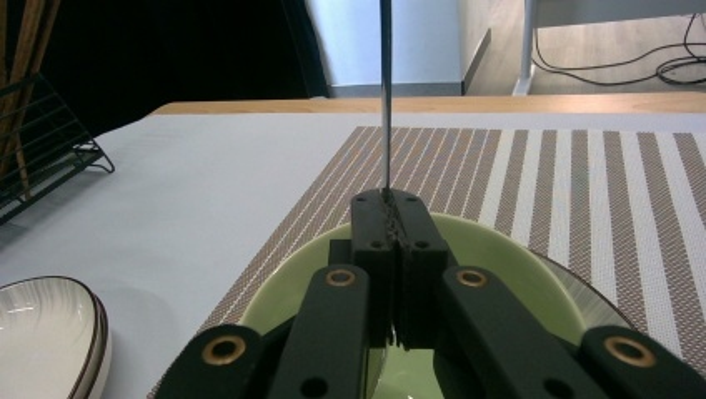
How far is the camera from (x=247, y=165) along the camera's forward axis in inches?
15.49

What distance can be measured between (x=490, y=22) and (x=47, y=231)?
249.5cm

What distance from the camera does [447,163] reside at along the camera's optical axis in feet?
1.032

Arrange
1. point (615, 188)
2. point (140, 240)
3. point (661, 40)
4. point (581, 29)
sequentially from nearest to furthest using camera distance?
point (615, 188)
point (140, 240)
point (661, 40)
point (581, 29)

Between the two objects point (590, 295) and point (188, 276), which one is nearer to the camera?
point (590, 295)

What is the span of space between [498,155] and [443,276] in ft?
0.866

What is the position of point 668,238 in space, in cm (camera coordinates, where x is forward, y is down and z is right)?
(21.1, 2.4, 18.6)

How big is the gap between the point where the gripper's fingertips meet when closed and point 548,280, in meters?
0.066

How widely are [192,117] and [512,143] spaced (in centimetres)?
45.5

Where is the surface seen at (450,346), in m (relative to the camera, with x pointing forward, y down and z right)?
(0.069, 0.028, 0.019)

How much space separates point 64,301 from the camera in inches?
9.61

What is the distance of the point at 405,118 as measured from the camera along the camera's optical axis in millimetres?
393

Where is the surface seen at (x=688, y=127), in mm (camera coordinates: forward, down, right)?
(282, -56, 264)

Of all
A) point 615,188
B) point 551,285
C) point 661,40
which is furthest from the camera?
point 661,40

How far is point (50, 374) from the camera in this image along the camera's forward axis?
0.219 m

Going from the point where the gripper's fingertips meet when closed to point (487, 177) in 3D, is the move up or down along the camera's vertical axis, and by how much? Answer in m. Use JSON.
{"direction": "up", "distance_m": 0.024}

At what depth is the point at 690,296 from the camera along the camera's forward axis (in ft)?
0.600

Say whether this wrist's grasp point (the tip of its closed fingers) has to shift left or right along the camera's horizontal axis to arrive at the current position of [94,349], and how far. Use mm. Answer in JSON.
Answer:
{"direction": "left", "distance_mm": 145}

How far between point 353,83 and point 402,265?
2031mm

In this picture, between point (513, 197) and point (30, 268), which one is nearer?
point (513, 197)

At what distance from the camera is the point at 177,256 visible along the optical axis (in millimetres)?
298

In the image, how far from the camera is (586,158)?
0.280 m

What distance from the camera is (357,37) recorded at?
5.932 feet

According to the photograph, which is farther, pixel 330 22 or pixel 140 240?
pixel 330 22

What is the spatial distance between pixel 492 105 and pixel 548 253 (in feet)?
0.790

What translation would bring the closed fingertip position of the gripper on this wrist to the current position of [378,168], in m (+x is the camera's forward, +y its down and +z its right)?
(0.219, -0.034, 0.016)

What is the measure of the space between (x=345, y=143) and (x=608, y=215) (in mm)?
238
